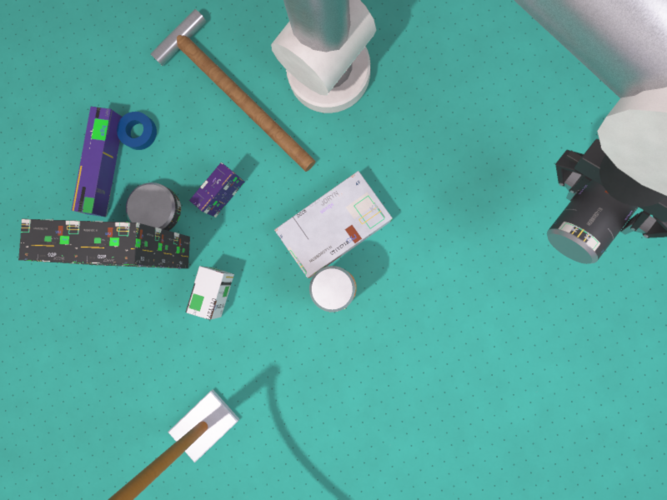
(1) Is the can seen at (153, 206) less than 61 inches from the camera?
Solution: Yes
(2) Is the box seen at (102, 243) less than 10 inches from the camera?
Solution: No
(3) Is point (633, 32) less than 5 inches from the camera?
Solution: No
